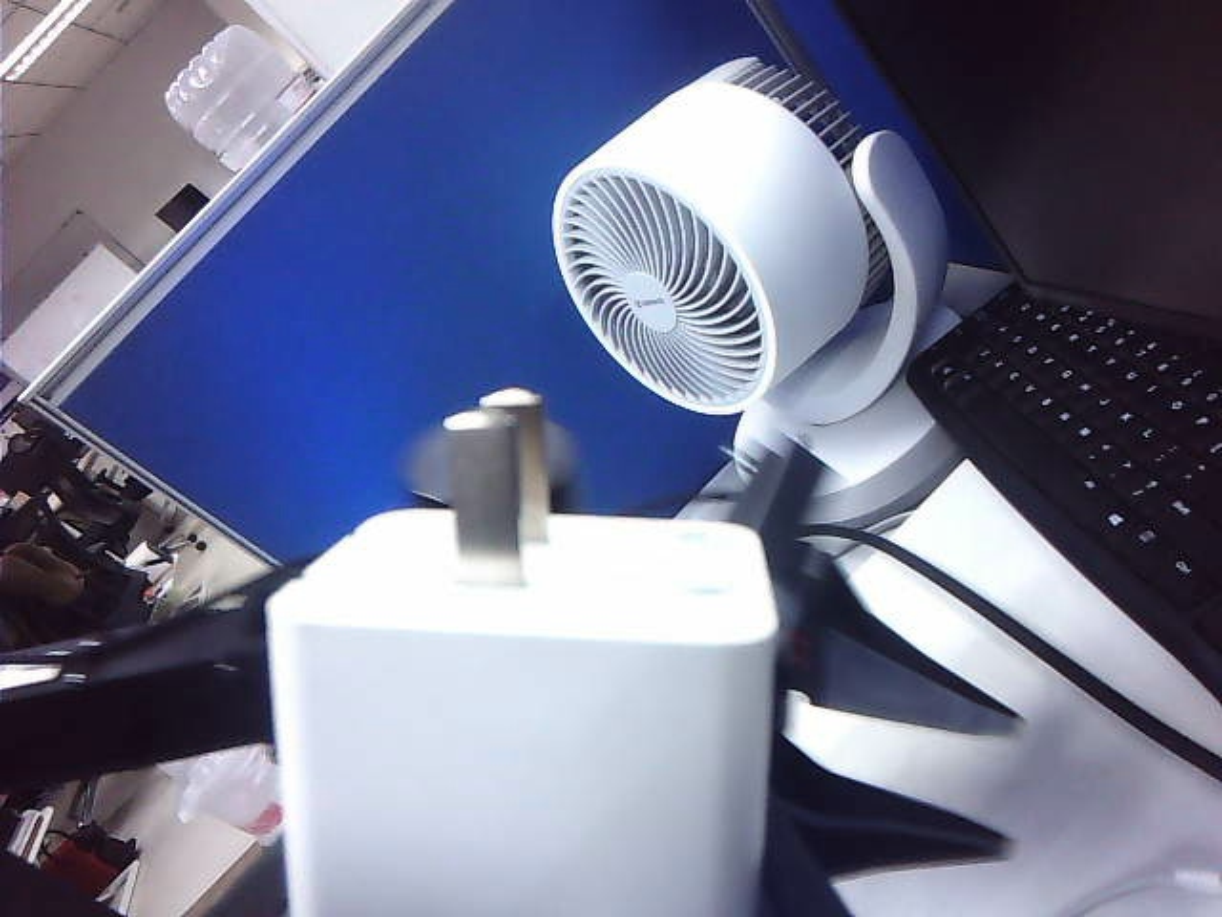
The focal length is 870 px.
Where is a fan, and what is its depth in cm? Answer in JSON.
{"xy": [728, 234], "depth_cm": 47.2}
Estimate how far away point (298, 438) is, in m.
0.649
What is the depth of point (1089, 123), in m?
0.260
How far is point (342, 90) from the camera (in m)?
0.579
